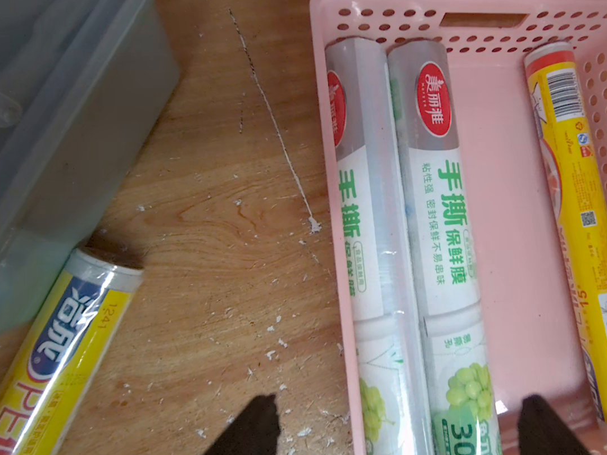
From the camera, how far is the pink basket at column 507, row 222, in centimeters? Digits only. 29.6
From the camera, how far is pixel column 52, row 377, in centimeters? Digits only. 25.6
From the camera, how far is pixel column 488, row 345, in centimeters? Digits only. 28.9
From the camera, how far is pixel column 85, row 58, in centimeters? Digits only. 19.2
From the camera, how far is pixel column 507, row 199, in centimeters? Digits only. 29.8
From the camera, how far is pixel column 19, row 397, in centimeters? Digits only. 25.5
